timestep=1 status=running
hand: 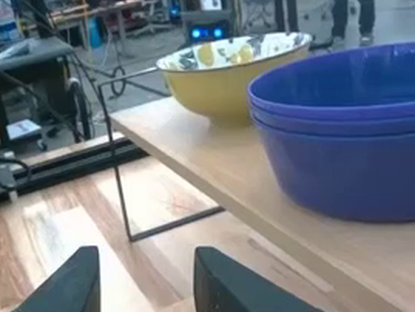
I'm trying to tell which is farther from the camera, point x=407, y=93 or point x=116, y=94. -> point x=116, y=94
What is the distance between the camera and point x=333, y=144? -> approx. 224mm
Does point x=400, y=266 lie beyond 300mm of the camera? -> nope
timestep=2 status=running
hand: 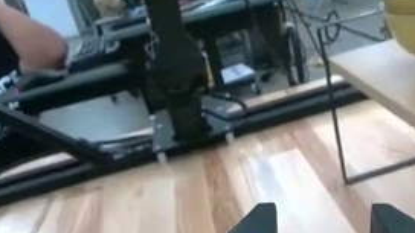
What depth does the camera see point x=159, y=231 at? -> approx. 577mm
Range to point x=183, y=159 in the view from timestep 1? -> approx. 360mm
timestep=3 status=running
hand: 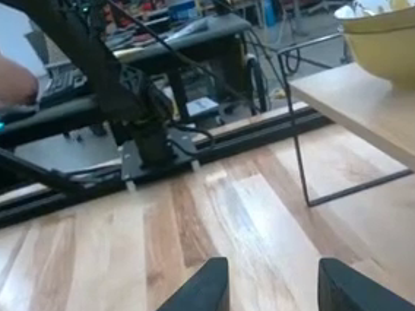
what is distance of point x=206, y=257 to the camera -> approx. 514mm
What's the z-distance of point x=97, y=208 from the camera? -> approx. 743mm
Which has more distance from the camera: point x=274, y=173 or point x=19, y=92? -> point x=19, y=92
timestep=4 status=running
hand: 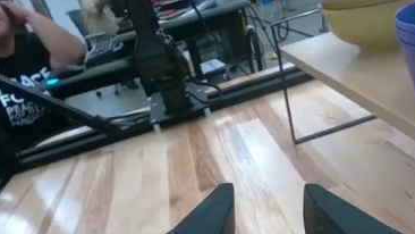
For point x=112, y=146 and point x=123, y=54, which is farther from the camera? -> point x=123, y=54
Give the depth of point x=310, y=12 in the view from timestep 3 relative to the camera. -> approx. 3933mm
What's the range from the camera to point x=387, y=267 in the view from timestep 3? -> approx. 411mm
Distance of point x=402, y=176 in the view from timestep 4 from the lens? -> approx. 409mm
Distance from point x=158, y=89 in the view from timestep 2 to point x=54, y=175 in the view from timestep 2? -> approx. 221mm
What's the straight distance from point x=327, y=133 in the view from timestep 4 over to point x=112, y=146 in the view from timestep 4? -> approx. 441mm
